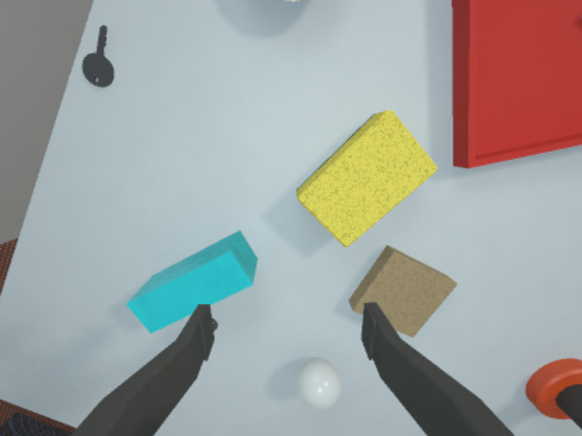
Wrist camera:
- shallower of the box seen at 403,290 and the block seen at 195,282: block
- shallower of the spot at 49,330 and the spot at 558,49: spot at 558,49
- shallower of the sponge seen at 366,177 and the spot at 470,194: sponge seen at 366,177
- shallower of the tray seen at 540,56 and the spot at 38,69: tray seen at 540,56
- shallower of the spot at 167,321 and the spot at 485,368: spot at 167,321
